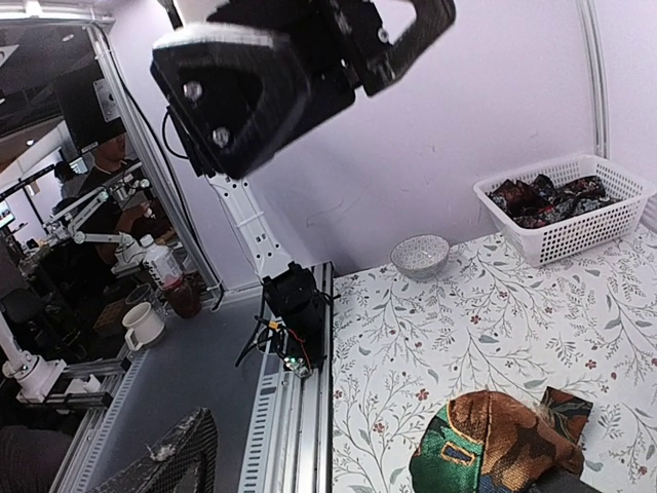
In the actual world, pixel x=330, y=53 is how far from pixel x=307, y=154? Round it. 57 cm.
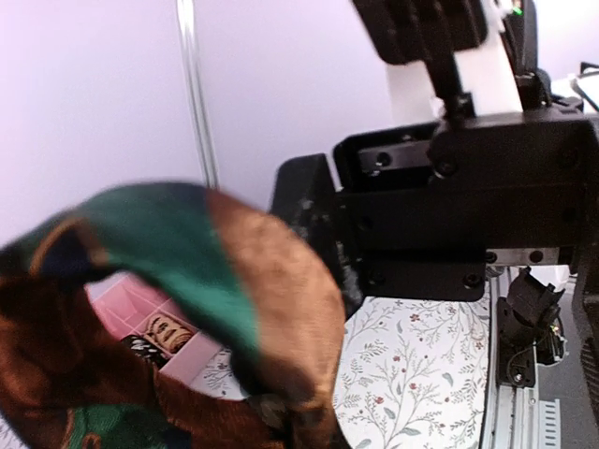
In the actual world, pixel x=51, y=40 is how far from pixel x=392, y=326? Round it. 80 cm.
